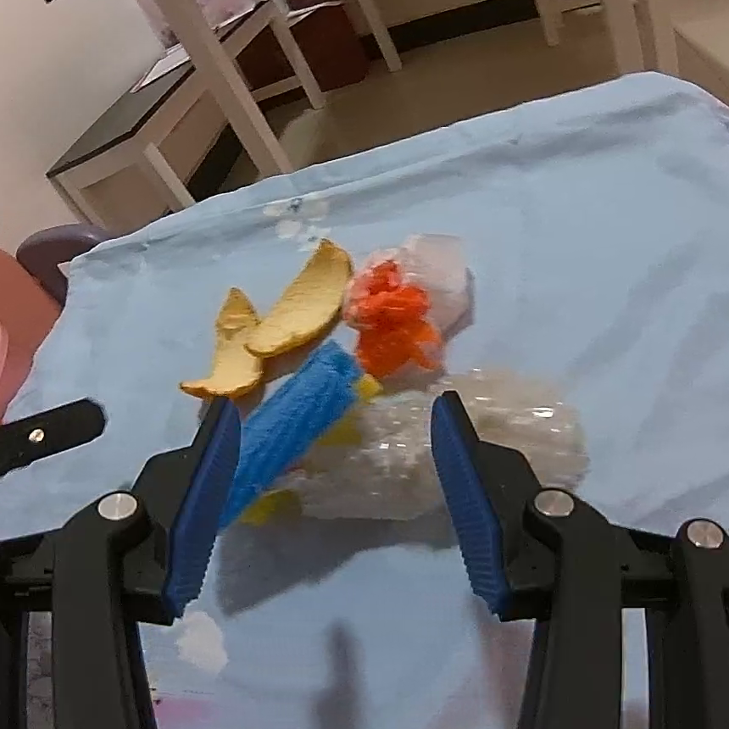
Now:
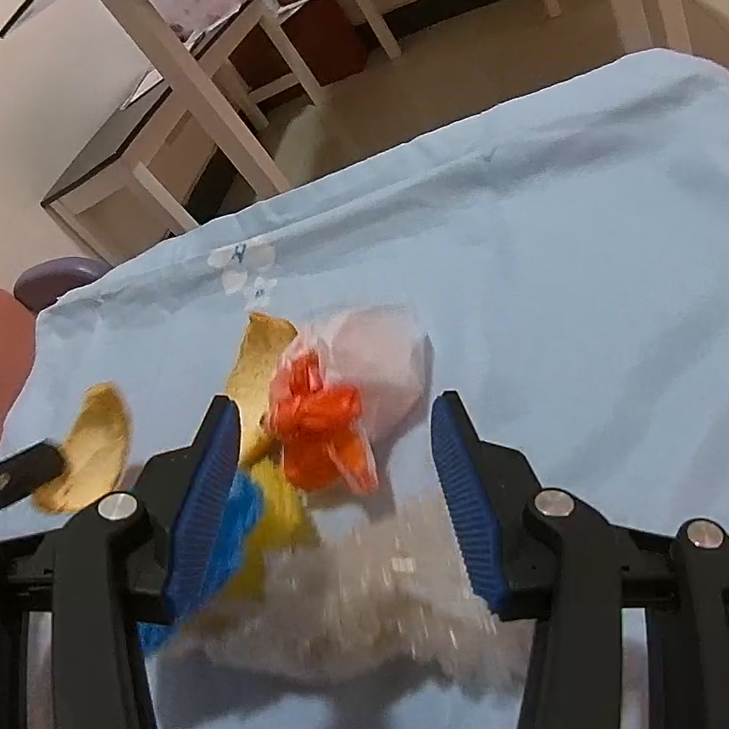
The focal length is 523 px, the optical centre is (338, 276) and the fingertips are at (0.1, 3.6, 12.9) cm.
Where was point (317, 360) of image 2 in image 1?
[394, 266]
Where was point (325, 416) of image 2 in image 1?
[406, 305]
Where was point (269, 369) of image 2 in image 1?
[334, 289]
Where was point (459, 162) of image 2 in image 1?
[492, 143]
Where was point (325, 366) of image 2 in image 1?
[402, 271]
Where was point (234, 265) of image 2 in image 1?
[289, 215]
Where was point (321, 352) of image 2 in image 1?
[397, 261]
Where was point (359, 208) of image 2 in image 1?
[407, 174]
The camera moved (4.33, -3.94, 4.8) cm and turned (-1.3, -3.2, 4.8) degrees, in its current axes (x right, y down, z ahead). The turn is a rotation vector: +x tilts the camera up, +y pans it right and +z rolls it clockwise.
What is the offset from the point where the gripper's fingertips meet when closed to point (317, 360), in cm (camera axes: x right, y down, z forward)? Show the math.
Match in image 1: (394, 266)
Lens distortion: small
Corrected for the turn = (394, 266) rotated by (1.3, 3.2, -4.8) degrees = (422, 248)
Disparity in y = 248 - 360 = -112 px
Pixels from centre = 248 - 276 = -28 px
Depth = (focal length * move down - pixels from centre * move ahead) / disparity = (523 * (-3.94) - (-28) * 4.8) / (-112) = (-2060.62 - (-134.4)) / (-112) = -1926.22 / (-112) = 17.2 cm
Right of the camera = (x - centre x) * depth / focal length = (317 - 338) * 17.2 / 523 = -0.7 cm
Down from the camera = (y - centre y) * depth / focal length = (360 - 276) * 17.2 / 523 = 2.8 cm
From the fingertips = (right, down, depth) - fingertips = (-0.7, 2.8, 17.2) - (0.1, 3.6, 12.9) = (-0.8, -0.8, 4.3) cm
Between the fingers? no
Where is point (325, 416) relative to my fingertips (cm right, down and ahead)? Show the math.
Match in image 1: (406, 305)
Lens distortion: small
Corrected for the turn = (406, 305) rotated by (1.3, 3.2, -4.8) degrees = (438, 286)
Disparity in y = 286 - 416 = -130 px
Pixels from centre = 286 - 276 = 10 px
Depth = (focal length * move down - pixels from centre * move ahead) / disparity = (523 * (-3.94) - 10 * 4.8) / (-130) = (-2060.62 - 48) / (-130) = -2108.62 / (-130) = 16.2 cm
Right of the camera ≈ -0.4 cm
Down from the camera ≈ 4.5 cm
From the fingertips = (right, down, depth) - fingertips = (-0.4, 4.5, 16.2) - (0.1, 3.6, 12.9) = (-0.5, 0.9, 3.3) cm
Between the fingers? no
